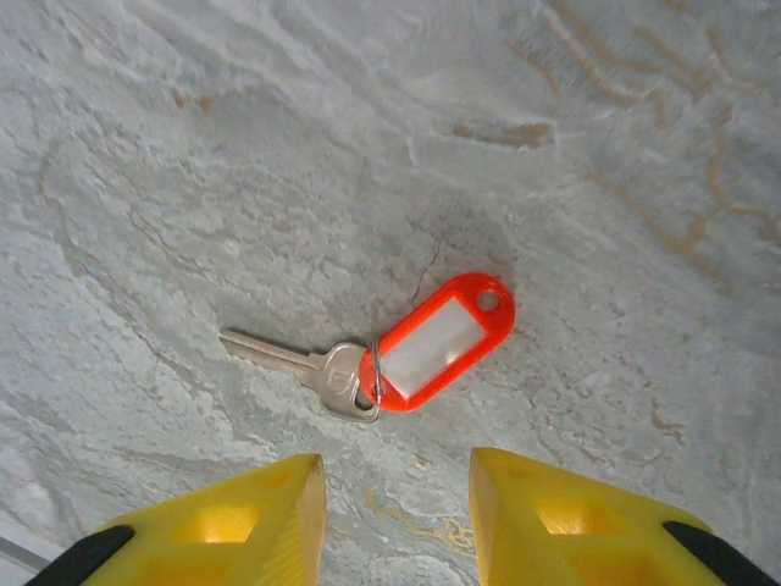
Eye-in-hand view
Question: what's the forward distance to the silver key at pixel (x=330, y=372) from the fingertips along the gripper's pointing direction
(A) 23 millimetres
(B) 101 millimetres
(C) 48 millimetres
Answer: C

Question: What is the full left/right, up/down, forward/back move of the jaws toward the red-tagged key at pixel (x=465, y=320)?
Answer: 19 millimetres to the right, then 10 millimetres up, then 44 millimetres forward

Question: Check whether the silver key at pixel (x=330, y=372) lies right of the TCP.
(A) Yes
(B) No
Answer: B

